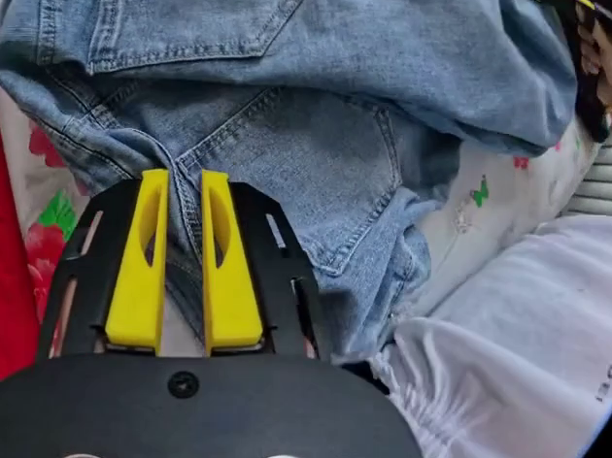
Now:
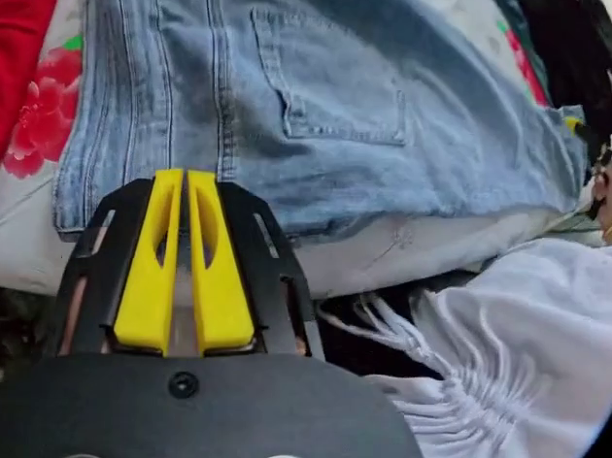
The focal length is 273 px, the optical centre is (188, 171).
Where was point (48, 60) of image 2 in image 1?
[32, 240]
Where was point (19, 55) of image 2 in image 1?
[3, 249]
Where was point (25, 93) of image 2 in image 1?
[30, 278]
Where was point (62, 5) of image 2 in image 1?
[14, 168]
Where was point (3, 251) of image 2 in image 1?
hidden
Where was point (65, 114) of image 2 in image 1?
hidden
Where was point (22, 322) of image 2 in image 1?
hidden
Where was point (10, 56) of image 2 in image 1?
out of view
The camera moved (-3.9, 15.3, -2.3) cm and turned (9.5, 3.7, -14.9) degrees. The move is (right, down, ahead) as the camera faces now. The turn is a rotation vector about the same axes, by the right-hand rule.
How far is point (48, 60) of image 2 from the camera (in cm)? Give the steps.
Same point in image 1: (32, 240)
Lens distortion: too large to triangulate
Depth: about 21.2 cm
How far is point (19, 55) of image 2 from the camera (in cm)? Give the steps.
Same point in image 1: (3, 249)
Lens distortion: too large to triangulate
Depth: about 19.7 cm
